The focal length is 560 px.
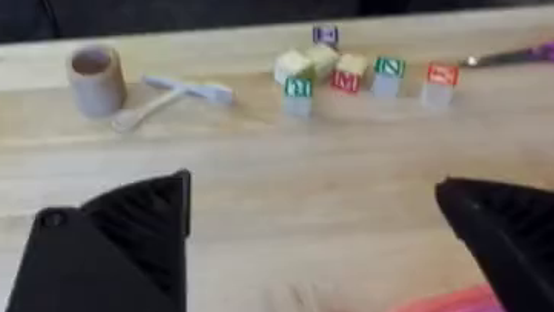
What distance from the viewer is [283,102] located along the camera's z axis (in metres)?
0.604

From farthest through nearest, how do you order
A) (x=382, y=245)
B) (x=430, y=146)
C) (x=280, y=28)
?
1. (x=280, y=28)
2. (x=430, y=146)
3. (x=382, y=245)

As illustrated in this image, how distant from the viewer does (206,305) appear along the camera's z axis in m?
0.466

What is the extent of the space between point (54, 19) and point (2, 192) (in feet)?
5.257

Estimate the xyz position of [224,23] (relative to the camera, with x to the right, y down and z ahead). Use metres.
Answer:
(-0.202, -0.510, 2.137)

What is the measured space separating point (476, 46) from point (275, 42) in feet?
0.777

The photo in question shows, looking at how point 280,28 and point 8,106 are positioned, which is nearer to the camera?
point 8,106

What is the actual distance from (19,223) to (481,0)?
2185mm

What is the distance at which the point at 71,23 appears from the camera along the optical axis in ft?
6.876

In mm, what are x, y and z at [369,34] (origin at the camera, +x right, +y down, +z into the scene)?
(112, -151, 716)

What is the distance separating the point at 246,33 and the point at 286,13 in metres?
1.552

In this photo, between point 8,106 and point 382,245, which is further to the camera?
point 8,106

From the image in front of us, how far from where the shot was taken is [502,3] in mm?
2144

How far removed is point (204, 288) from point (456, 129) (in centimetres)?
31.3

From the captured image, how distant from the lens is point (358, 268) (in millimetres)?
499

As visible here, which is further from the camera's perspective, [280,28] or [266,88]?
[280,28]

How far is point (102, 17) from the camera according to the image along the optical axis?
2124 mm

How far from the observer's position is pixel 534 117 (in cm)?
63.0

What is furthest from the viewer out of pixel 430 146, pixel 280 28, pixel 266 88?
pixel 280 28

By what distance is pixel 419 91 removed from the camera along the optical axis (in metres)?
0.648

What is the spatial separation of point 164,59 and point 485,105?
0.364m

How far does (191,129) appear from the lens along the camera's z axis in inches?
23.40

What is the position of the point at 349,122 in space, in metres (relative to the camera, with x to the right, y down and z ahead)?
(0.075, -0.036, 0.612)
